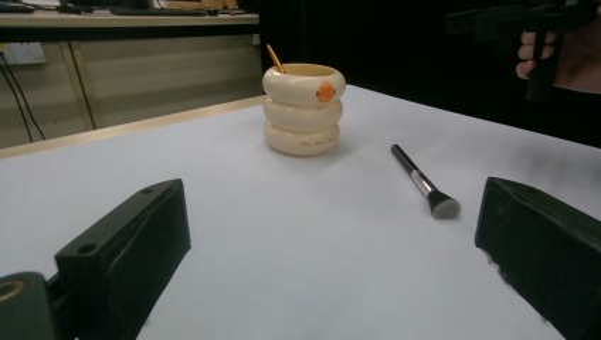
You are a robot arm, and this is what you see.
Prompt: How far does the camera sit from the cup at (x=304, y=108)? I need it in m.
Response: 0.357 m

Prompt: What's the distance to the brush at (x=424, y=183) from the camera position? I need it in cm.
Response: 32.5 cm

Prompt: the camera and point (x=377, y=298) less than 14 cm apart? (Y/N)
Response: N

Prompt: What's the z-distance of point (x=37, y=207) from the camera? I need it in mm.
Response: 272 mm

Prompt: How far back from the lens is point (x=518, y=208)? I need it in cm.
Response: 7.5 cm

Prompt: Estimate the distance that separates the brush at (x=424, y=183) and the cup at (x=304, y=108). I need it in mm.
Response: 157 mm

